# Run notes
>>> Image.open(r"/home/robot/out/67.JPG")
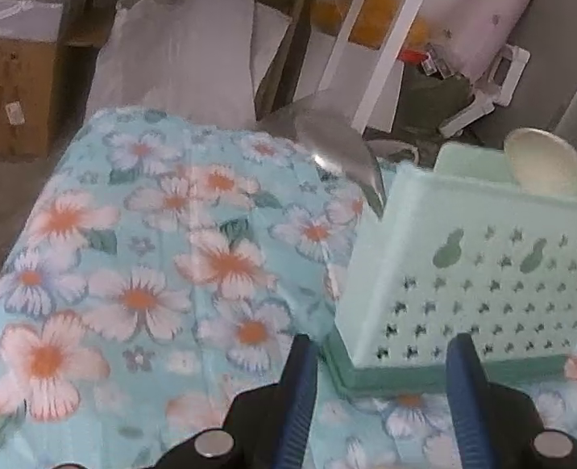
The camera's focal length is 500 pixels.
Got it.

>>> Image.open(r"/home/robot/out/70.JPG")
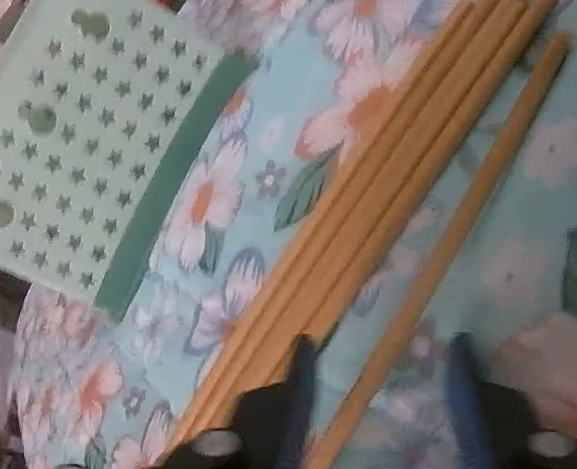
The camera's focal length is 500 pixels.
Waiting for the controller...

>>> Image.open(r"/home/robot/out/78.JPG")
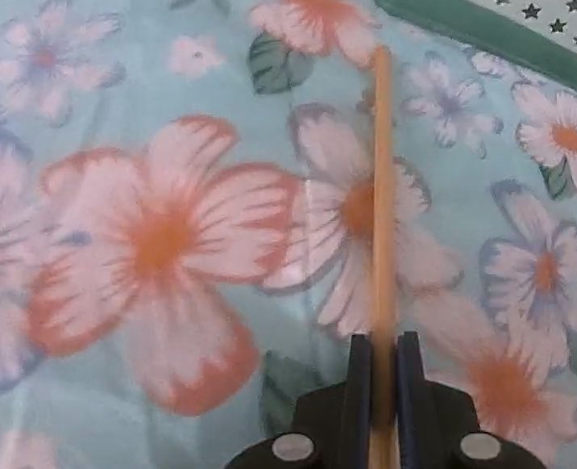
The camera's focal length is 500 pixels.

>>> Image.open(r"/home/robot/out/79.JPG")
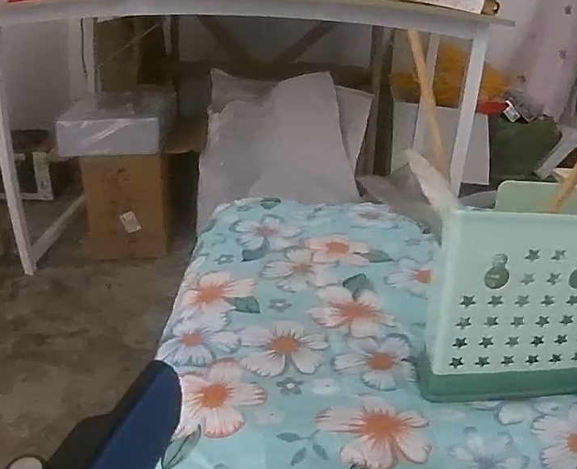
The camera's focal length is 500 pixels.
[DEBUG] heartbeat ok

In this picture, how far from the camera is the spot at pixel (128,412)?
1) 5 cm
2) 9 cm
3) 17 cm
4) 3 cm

2) 9 cm

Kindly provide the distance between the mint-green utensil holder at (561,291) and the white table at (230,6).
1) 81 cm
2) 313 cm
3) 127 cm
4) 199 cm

1) 81 cm

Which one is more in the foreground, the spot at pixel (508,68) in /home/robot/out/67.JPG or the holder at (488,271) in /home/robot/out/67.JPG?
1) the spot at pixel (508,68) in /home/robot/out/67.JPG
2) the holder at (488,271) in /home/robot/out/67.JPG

2) the holder at (488,271) in /home/robot/out/67.JPG

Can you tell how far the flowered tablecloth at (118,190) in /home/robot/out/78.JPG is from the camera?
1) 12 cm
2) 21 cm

1) 12 cm

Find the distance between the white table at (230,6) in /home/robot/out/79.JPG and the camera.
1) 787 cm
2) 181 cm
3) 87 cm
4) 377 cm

3) 87 cm

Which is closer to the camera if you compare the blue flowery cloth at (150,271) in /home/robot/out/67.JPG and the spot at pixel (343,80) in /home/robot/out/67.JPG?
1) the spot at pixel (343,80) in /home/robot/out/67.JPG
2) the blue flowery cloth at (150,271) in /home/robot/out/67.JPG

2) the blue flowery cloth at (150,271) in /home/robot/out/67.JPG

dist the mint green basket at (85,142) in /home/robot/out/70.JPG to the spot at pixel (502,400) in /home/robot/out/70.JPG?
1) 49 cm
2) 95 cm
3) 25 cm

3) 25 cm

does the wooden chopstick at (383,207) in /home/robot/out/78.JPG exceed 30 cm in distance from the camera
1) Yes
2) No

2) No

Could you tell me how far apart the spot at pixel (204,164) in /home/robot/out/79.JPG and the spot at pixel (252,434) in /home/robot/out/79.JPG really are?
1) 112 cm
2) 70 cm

1) 112 cm

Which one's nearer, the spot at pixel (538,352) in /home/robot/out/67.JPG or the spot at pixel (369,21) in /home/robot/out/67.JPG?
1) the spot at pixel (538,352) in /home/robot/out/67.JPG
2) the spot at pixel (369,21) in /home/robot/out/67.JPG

1) the spot at pixel (538,352) in /home/robot/out/67.JPG

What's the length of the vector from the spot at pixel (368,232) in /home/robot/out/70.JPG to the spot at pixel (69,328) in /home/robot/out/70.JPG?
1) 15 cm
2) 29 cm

2) 29 cm

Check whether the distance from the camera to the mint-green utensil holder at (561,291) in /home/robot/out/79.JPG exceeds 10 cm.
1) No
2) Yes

2) Yes

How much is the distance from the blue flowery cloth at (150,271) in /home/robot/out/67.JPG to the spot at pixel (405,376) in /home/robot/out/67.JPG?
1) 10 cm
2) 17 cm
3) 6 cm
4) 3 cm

2) 17 cm

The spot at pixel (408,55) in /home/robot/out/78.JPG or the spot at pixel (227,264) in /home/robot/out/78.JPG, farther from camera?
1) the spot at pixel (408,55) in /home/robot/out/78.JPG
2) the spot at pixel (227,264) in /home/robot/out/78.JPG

1) the spot at pixel (408,55) in /home/robot/out/78.JPG

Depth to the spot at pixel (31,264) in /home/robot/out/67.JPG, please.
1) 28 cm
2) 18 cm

1) 28 cm

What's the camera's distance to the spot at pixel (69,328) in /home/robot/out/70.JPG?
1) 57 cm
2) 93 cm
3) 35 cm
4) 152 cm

3) 35 cm

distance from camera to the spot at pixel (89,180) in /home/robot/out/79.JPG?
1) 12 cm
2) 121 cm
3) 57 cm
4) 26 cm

2) 121 cm

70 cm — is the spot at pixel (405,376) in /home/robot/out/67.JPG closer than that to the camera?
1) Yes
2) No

1) Yes

